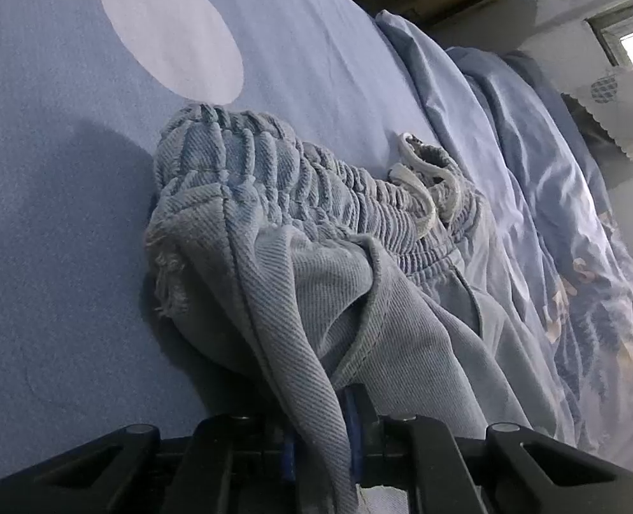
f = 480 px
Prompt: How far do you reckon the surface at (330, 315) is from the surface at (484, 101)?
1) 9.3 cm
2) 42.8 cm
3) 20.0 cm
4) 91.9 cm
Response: 4

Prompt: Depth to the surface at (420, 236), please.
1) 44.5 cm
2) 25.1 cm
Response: 2

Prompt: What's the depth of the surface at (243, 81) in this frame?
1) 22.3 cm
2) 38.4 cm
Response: 1

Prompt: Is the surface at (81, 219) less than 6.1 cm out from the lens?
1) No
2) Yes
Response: 1

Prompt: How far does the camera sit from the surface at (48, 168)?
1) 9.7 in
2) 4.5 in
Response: 2

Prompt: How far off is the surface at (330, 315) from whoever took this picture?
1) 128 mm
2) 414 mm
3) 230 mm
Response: 1

